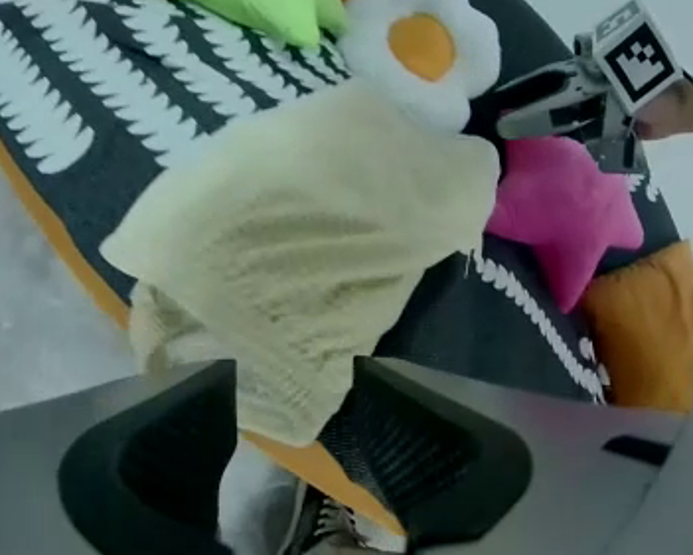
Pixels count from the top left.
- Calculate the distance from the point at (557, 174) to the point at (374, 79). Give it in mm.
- 323 millimeters
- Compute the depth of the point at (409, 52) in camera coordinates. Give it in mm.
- 418 millimeters
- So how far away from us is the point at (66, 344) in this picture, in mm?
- 344 millimeters
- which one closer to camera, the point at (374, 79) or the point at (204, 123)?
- the point at (204, 123)
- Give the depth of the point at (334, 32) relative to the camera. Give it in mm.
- 383 millimeters
